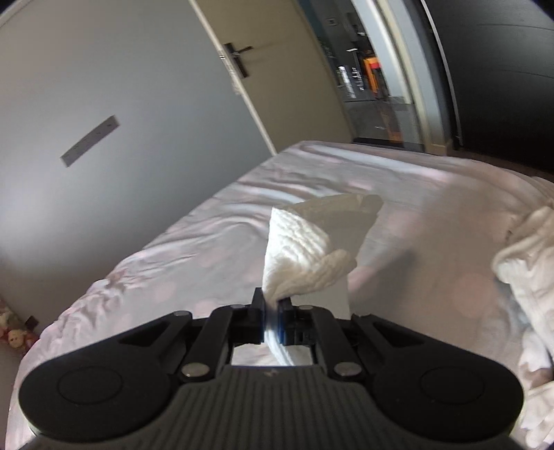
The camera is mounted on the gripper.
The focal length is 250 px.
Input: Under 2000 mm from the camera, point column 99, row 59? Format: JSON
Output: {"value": true}
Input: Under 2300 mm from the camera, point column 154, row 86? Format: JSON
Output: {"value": true}
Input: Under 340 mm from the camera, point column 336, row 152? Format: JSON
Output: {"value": false}
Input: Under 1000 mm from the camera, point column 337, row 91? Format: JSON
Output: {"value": false}
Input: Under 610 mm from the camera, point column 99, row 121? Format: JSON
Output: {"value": false}
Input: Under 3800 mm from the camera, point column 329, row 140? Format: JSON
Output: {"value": true}
